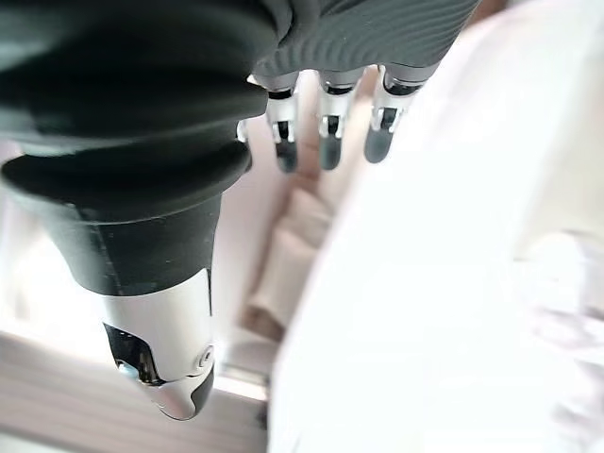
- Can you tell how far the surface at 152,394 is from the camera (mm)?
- 102 mm
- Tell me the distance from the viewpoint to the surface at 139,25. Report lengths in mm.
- 46 mm
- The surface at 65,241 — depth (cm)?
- 6.3 cm
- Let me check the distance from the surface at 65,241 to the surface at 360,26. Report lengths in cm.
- 8.9 cm
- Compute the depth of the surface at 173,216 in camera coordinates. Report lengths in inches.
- 2.7 in
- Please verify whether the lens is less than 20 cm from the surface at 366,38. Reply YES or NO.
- YES
